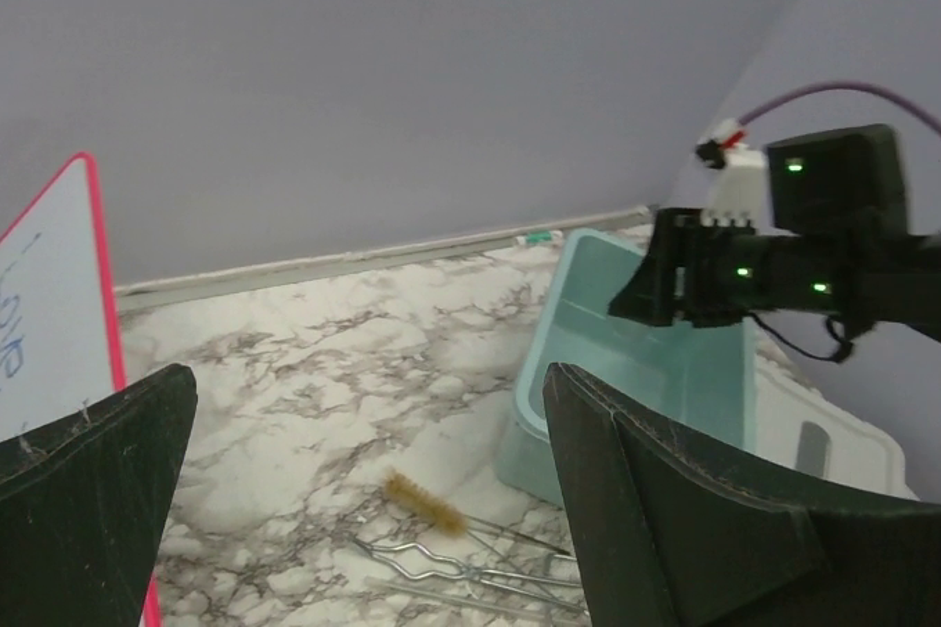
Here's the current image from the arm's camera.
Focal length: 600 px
The fingertips would draw level with the pink-edged whiteboard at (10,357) after a forward move of 16.7 centimetres.
The side-to-side move that centers the gripper on the pink-edged whiteboard is 27.5 centimetres left.
